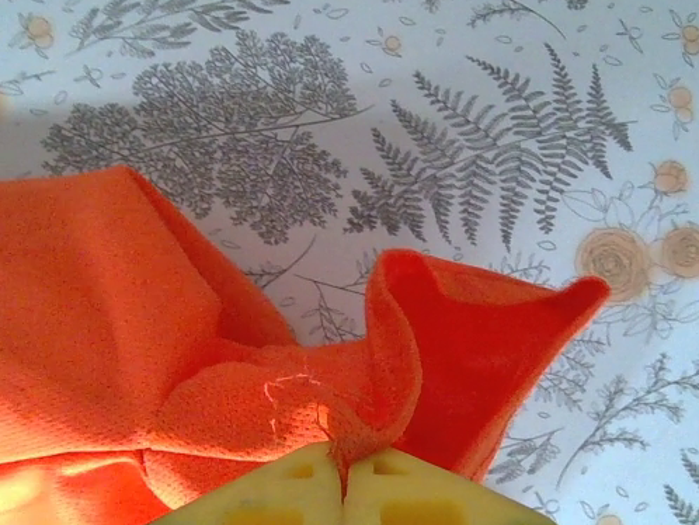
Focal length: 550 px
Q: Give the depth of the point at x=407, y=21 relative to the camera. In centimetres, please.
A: 28.2 centimetres.
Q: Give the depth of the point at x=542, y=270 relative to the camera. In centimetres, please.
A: 27.8 centimetres.
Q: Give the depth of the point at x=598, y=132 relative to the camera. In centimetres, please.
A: 28.8 centimetres.
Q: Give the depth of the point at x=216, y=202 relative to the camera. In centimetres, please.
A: 26.4 centimetres.
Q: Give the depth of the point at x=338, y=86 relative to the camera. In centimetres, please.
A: 27.5 centimetres.
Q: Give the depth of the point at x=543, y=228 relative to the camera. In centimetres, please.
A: 28.0 centimetres.
